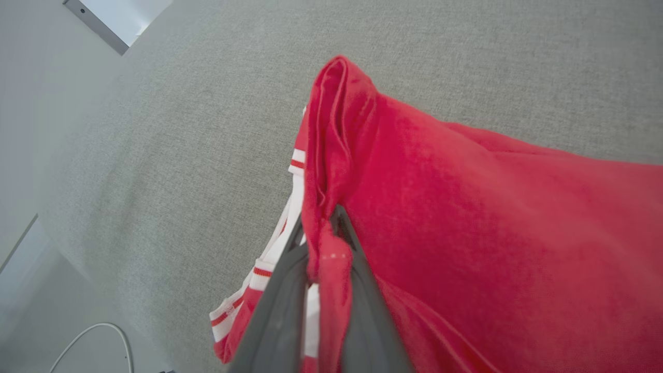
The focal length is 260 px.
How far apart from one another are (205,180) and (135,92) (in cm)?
24.7

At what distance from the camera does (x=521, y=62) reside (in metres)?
0.151

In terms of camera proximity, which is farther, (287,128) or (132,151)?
(132,151)

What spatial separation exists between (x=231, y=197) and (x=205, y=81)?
15.9 cm

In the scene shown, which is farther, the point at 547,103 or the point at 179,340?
the point at 179,340

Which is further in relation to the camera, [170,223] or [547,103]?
[170,223]

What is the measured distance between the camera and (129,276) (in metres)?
0.212

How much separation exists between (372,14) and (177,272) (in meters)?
0.270

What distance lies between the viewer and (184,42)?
34.1 cm

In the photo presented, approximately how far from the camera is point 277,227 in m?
0.169

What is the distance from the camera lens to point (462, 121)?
5.89 inches

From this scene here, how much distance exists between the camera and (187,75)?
0.961 feet

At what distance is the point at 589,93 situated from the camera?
130 mm

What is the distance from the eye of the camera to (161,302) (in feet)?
0.622

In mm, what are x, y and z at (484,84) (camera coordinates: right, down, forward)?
(94, -75, 154)

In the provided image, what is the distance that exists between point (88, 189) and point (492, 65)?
0.423 metres

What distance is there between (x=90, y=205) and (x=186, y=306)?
0.210m

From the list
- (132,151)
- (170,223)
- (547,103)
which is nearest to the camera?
(547,103)

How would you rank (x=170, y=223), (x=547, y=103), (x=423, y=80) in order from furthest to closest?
(x=170, y=223)
(x=423, y=80)
(x=547, y=103)

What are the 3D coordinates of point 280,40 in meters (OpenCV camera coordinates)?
(-0.051, -0.165, 0.250)

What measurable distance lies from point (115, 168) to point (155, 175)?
0.281 feet

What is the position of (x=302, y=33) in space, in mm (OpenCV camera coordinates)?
(-28, -166, 242)

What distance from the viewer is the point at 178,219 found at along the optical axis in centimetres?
21.5
